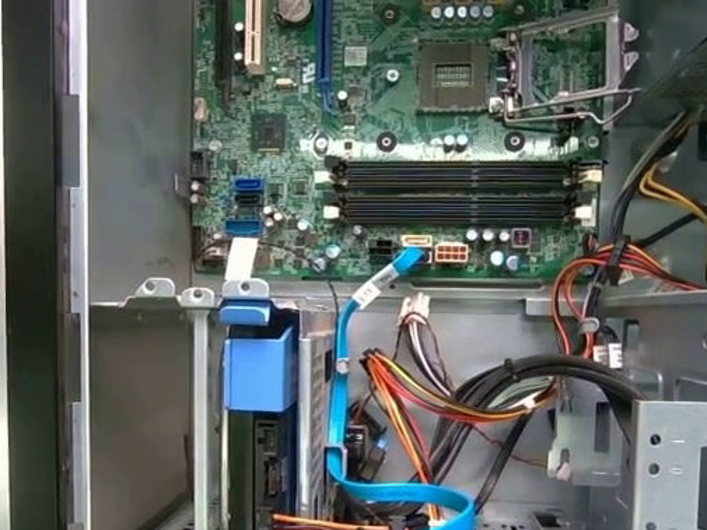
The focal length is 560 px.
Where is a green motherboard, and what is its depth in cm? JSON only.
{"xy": [350, 140], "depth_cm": 33.1}
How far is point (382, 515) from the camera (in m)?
0.287
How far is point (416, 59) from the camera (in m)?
0.325
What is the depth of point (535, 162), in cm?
31.5
